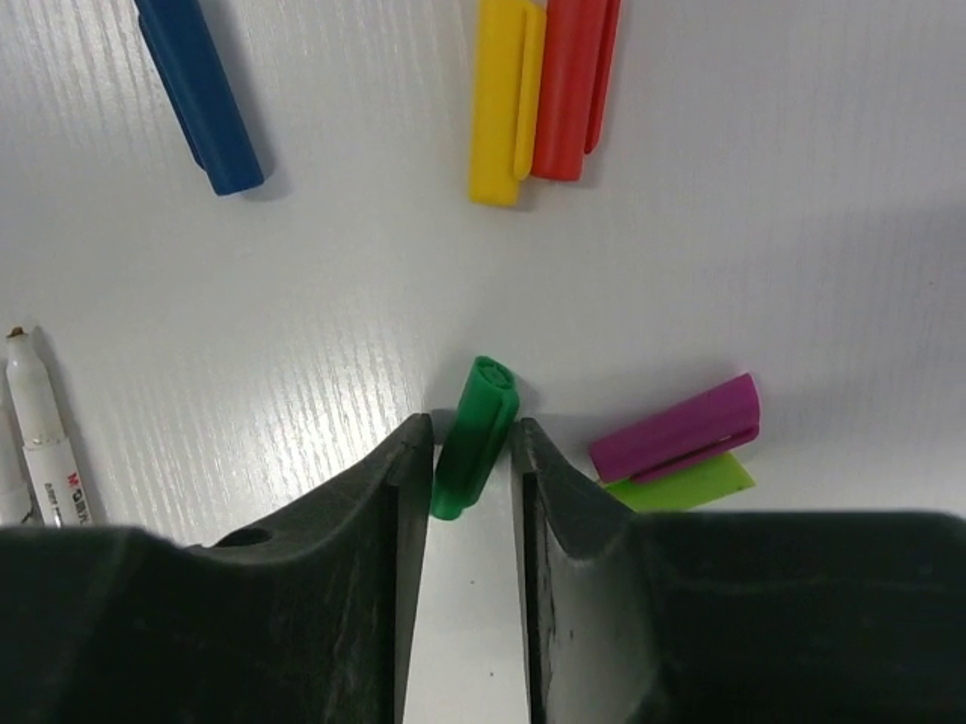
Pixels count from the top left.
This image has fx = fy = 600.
Input: If the robot picked up the red cap at (581,26) and carried it over to the green cap at (488,408), would it move up or down in the image?
Output: down
Input: Going by the photo, to move the blue cap at (175,33) to where the green cap at (488,408) is, would you go right or left?
Output: right
Input: Where is the blue cap at (175,33) relative to the red cap at (581,26) in the image, left or right?
Output: left
Input: Quick check: is the green cap at (488,408) more than 3 cm wide? Reply YES or NO.
Output: NO
Input: Does the blue cap at (175,33) need to move down or up in the image so that it reaches the green cap at (488,408)?
Output: down
